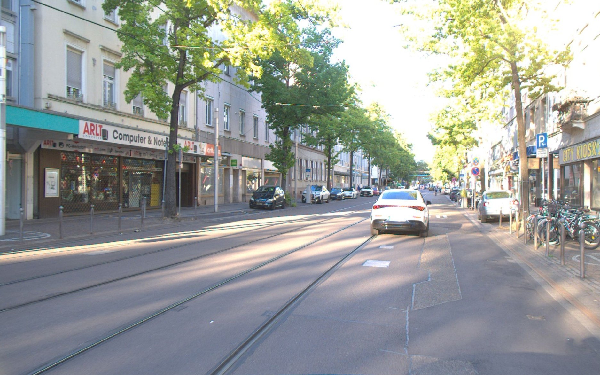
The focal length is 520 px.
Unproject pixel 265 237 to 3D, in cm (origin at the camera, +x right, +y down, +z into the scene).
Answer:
(-107, 147, 1600)

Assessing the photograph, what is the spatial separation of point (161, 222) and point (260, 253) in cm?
1077

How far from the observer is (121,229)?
1863cm

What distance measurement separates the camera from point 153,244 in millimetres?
13782

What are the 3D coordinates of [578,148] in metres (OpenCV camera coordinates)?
(13.89, -1.83, 25.55)

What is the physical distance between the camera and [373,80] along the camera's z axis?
72.6 meters

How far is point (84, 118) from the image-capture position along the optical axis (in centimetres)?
2415

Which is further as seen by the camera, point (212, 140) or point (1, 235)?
point (212, 140)

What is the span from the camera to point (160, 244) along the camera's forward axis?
45.5 feet

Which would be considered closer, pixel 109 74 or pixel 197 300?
pixel 197 300

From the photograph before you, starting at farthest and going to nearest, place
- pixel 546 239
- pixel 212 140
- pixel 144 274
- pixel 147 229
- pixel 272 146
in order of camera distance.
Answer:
pixel 272 146, pixel 212 140, pixel 147 229, pixel 546 239, pixel 144 274

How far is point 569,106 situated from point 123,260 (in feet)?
78.1

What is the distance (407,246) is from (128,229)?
10.5 meters

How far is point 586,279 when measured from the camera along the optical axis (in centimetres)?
900

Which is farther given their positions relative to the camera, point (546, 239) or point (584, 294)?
point (546, 239)

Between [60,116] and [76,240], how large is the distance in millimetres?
6049

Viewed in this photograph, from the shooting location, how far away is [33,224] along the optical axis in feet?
61.6

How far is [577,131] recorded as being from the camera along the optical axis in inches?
1029

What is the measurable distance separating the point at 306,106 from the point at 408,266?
29.0m

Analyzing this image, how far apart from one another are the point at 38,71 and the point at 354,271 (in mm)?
17824

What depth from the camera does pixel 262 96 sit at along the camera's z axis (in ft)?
140

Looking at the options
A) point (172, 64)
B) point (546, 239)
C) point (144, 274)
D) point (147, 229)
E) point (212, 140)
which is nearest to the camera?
point (144, 274)

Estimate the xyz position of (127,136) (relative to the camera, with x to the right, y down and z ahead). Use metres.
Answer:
(-8.05, -2.25, 24.24)
